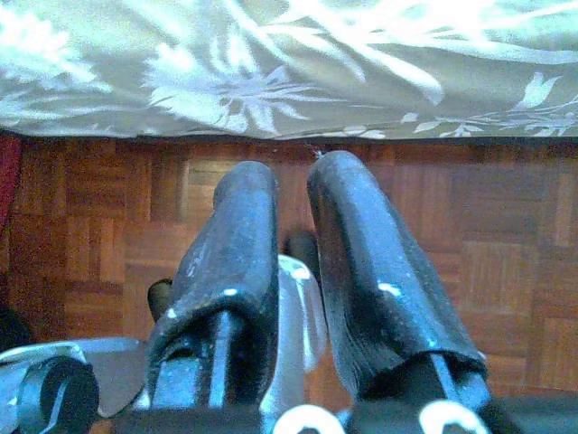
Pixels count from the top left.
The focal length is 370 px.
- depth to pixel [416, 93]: 34.2 cm
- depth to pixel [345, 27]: 27.4 cm
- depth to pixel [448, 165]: 67.0 cm
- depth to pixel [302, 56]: 29.5 cm
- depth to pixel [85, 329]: 74.8 cm
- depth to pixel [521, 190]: 66.3 cm
